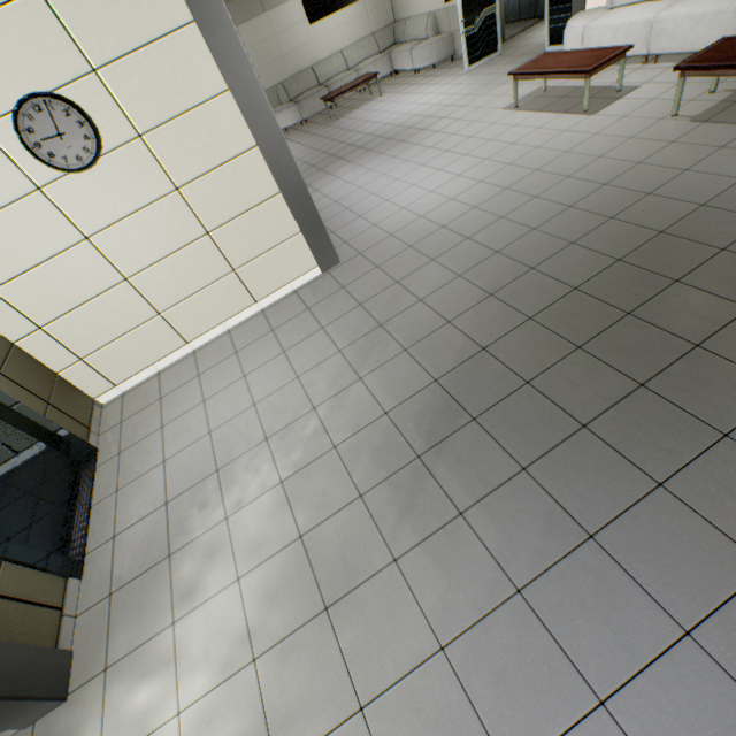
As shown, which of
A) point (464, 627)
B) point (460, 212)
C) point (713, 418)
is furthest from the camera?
point (460, 212)

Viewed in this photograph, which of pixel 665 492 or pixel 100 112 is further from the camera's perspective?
pixel 100 112

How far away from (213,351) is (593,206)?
4.63 metres

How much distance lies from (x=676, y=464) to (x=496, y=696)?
1580 millimetres

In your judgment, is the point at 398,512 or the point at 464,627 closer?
the point at 464,627

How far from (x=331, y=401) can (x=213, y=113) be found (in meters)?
2.99

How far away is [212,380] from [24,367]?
1.81m

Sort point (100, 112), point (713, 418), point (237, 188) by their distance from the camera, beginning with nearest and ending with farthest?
point (713, 418) < point (100, 112) < point (237, 188)

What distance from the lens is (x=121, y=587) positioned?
9.18ft

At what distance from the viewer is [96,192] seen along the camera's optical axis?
3475 millimetres

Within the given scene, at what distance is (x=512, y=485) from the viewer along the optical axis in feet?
7.66

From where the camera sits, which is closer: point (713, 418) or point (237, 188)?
point (713, 418)

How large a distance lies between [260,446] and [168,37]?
359 centimetres

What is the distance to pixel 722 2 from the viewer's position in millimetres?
4812

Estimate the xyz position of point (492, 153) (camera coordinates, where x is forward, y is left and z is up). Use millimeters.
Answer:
(5594, -1897, 3260)

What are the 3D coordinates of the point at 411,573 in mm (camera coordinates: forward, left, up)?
(2199, -258, -1227)

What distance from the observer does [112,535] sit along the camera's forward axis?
10.4 feet

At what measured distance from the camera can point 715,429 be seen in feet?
7.09

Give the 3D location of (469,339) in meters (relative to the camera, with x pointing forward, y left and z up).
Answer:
(3.27, -0.90, 0.25)

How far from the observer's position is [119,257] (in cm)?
384

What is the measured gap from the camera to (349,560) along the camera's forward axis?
237 cm

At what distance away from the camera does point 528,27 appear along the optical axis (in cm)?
992

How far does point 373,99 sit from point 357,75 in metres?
1.47
